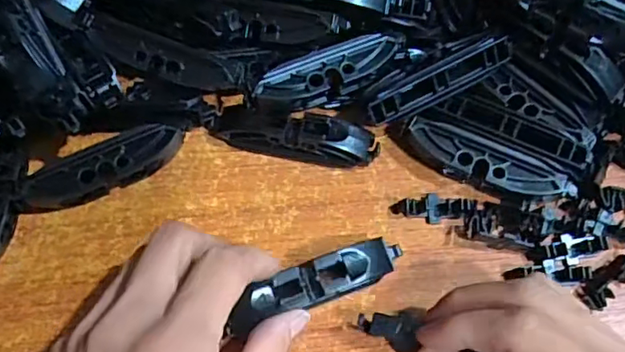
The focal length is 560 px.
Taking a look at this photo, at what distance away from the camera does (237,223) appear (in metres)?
0.26

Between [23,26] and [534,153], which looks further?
[534,153]

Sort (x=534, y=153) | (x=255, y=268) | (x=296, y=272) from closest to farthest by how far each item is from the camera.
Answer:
(x=255, y=268)
(x=296, y=272)
(x=534, y=153)

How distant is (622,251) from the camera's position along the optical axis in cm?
25.0

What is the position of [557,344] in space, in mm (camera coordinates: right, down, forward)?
(76, 52, 173)

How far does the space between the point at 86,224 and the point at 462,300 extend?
16.7cm

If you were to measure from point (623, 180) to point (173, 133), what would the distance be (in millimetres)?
216

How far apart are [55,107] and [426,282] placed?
0.17m

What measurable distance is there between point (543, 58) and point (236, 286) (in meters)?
0.18

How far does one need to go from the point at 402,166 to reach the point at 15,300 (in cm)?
18.1

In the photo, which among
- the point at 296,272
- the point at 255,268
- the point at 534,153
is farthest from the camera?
the point at 534,153

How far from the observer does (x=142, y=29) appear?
25.7cm

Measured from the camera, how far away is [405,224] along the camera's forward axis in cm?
25.6

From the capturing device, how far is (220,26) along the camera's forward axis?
0.793ft

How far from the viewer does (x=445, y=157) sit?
25.7cm

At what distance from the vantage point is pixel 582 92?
0.26m

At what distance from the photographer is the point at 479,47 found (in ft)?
0.86

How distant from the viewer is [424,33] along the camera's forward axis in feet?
0.94

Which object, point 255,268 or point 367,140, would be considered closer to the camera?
point 255,268

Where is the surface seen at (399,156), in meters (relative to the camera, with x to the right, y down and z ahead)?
(0.043, -0.010, 0.274)

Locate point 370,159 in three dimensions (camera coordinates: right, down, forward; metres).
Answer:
(0.028, -0.008, 0.265)

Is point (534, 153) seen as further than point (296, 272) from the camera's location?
Yes

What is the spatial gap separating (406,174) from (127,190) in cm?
13.2
